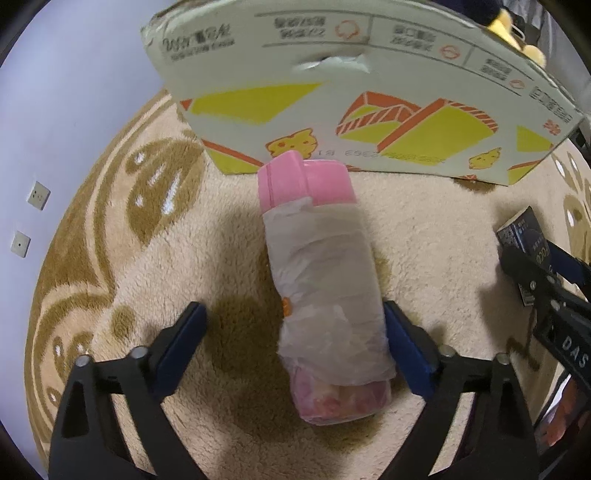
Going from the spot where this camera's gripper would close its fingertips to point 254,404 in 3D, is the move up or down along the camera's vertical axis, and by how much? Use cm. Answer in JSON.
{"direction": "down", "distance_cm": 4.8}

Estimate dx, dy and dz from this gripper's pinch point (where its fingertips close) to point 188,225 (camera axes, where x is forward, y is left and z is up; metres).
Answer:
(0.002, 0.065, 0.045)

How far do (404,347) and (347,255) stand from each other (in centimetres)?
4.7

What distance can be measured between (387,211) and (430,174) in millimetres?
49

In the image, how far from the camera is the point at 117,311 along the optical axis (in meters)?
0.11

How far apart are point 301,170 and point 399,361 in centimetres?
10.0

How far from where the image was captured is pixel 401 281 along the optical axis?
0.372 ft

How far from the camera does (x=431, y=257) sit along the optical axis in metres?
0.12

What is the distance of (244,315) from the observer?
11.1 cm

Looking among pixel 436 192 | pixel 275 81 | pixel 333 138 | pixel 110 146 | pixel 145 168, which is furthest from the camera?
pixel 110 146

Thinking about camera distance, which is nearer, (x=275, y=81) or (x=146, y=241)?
(x=275, y=81)

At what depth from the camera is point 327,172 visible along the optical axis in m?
0.12

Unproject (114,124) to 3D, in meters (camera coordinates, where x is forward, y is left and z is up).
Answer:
(0.215, 0.249, 0.163)

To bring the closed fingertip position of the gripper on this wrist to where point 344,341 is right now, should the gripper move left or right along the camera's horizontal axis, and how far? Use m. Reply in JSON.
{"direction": "right", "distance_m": 0.021}

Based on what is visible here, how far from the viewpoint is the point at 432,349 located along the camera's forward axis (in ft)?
0.21

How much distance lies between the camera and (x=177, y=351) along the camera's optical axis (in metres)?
0.08

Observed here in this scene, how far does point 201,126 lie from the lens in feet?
0.31

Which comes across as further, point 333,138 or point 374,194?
point 374,194

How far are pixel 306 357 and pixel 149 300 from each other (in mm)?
98

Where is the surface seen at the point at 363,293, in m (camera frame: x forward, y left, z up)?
(0.094, -0.031, -0.022)

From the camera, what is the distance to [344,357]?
3.15 inches

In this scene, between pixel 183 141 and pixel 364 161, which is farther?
pixel 183 141

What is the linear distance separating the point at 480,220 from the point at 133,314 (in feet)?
0.79

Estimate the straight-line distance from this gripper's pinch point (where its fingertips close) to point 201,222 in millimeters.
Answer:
72

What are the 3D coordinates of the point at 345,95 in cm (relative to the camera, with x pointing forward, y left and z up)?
(7.8, -2.2, 6.0)

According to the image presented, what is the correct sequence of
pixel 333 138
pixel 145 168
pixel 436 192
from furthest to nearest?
1. pixel 145 168
2. pixel 436 192
3. pixel 333 138
